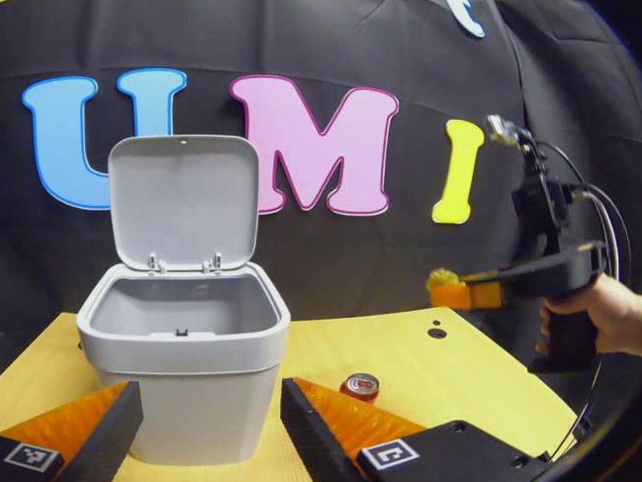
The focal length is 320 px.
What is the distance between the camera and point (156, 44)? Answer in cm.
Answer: about 42.0 cm
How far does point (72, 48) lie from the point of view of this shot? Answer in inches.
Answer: about 13.8 in
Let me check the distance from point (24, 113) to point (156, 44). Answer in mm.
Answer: about 309 mm
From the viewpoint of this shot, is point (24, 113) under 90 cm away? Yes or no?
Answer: yes
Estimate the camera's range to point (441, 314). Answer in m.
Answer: about 0.937 m
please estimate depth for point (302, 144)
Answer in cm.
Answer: about 59.0 cm
